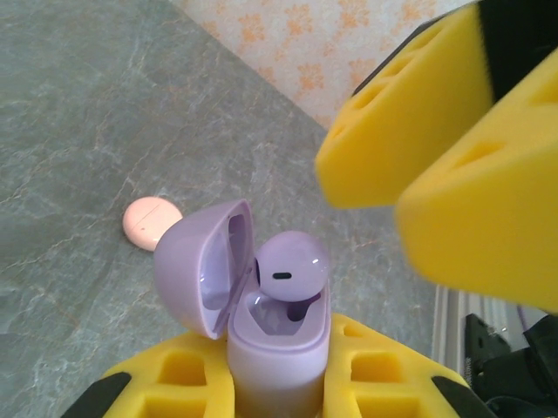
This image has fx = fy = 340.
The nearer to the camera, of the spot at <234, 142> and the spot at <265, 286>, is the spot at <265, 286>.
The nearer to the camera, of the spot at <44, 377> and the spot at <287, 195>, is the spot at <44, 377>.
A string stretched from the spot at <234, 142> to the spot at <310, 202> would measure 0.124 m.
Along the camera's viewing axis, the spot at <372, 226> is 0.481 m out.
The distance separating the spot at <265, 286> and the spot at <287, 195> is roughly 0.351 m.
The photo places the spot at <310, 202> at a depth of 0.443 m.
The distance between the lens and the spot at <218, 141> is 0.421 m.
